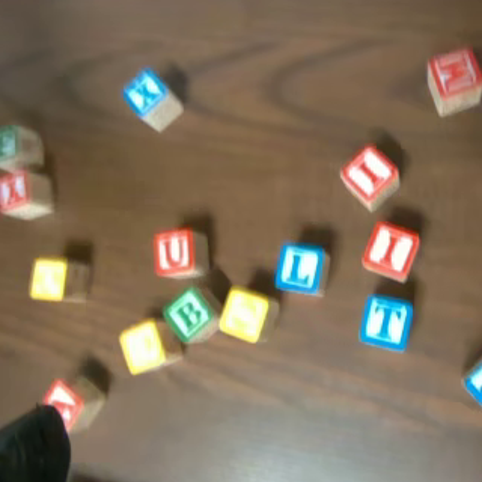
### Relative to the gripper's current aim, how far over and up or down is the red-lettered cube at pixel x=457, y=80?
(1) 0.104 m to the right and 0.039 m down
(2) 0.104 m to the left and 0.039 m up
(3) 0.104 m to the right and 0.039 m up
(4) 0.104 m to the left and 0.039 m down
3

### tcp to the blue-lettered cube at pixel x=386, y=321 along the approach axis, how far
(1) 0.200 m
(2) 0.549 m
(3) 0.331 m
1

### Project the fingertip-to-red-lettered cube at pixel x=457, y=80 vector onto the approach axis: how long is it?
(1) 0.176 m
(2) 0.433 m
(3) 0.112 m
(4) 0.276 m
4

